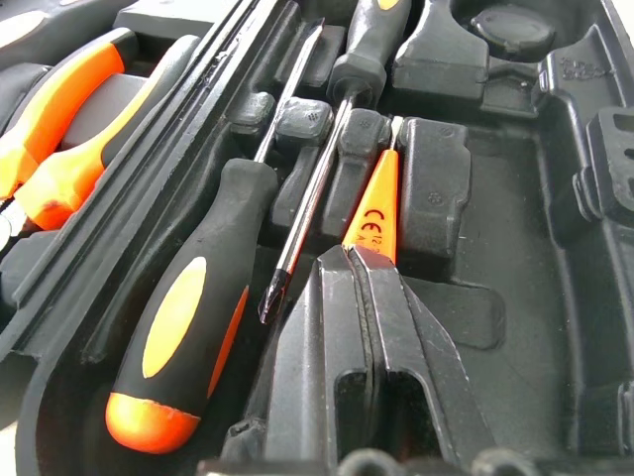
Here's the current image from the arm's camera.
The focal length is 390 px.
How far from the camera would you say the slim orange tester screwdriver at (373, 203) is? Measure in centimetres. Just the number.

11.6

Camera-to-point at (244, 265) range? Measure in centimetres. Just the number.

10.8

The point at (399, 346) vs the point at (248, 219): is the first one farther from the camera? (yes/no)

No

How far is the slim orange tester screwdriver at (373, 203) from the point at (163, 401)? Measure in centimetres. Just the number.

7.5

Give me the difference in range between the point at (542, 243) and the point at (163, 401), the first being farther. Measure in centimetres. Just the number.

3.5

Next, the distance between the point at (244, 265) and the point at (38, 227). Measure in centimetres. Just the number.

6.7

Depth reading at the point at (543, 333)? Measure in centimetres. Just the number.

10.8

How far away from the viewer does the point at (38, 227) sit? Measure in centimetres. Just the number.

11.9

